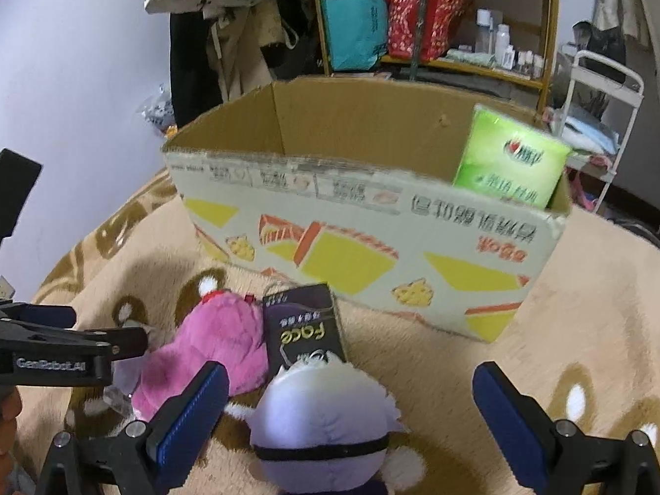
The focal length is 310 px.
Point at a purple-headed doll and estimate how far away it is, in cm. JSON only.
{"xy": [323, 439], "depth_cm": 11.6}
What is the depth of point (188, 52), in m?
0.646
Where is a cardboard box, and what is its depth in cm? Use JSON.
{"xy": [362, 227], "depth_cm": 15.1}
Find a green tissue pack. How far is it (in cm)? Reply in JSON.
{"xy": [510, 163], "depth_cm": 12.4}
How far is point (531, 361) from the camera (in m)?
0.176
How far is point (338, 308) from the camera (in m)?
0.211
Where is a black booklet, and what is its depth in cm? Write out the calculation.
Position in the image: (306, 328)
Opposite edges: (263, 338), (337, 323)
Span in pixels = sqrt((337 - 263)**2 + (338 - 323)**2) = 76 px
Physical span ~ 4.6 cm
Depth = focal length * physical span / span in pixels = 310 * 4.6 / 76 = 18.8 cm
